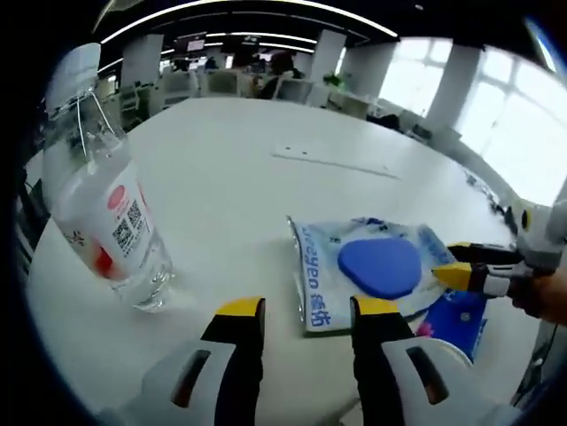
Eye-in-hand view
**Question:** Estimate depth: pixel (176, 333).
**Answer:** The depth is 10.1 centimeters.

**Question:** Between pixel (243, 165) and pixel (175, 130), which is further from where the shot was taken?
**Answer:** It would be pixel (175, 130).

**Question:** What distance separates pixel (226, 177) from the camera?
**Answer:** Depth: 25.0 centimeters.

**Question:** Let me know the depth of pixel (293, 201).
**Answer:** Approximately 24.0 centimeters.

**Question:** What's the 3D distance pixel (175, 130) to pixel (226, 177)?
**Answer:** Looks like 28.2 centimeters.

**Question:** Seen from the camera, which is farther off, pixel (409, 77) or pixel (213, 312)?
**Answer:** That would be pixel (409, 77).

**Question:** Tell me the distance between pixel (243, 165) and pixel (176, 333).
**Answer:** They're about 24.9 centimeters apart.

